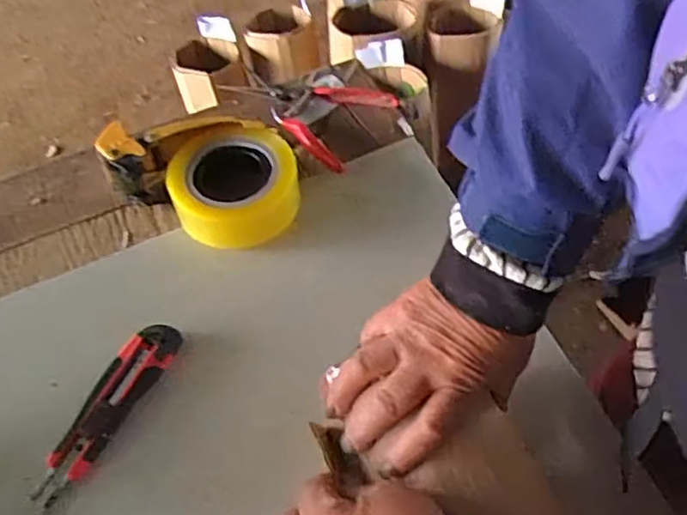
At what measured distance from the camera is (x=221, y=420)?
21.84 inches

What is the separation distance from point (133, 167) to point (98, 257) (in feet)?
0.310

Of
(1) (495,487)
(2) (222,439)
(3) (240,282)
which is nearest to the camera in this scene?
(1) (495,487)

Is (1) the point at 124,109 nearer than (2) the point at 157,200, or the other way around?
(2) the point at 157,200

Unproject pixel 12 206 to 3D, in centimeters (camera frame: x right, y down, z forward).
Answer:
(-33.2, -5.1, 66.8)

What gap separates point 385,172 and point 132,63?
1320 mm

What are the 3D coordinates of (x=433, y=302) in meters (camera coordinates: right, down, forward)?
(0.060, 0.030, 0.442)

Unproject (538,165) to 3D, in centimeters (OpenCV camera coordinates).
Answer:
(10.8, -5.1, 36.9)

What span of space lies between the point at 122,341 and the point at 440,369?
29.6 centimetres

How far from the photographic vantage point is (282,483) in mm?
540

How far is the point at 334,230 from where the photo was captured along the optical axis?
65.4 centimetres

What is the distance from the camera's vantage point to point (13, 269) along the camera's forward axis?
24.80 inches

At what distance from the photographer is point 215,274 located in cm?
61.1

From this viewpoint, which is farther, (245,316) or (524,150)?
(245,316)

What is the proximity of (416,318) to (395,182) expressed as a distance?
27.4 cm

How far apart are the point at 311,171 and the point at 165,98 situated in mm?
1190

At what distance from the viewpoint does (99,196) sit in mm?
673

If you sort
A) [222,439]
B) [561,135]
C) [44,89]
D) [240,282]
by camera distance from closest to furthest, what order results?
[561,135]
[222,439]
[240,282]
[44,89]

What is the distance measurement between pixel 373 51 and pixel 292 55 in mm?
165

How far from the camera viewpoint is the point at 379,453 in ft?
1.422

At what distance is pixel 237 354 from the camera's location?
578 mm

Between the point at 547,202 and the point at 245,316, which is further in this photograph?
the point at 245,316

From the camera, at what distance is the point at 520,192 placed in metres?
0.380
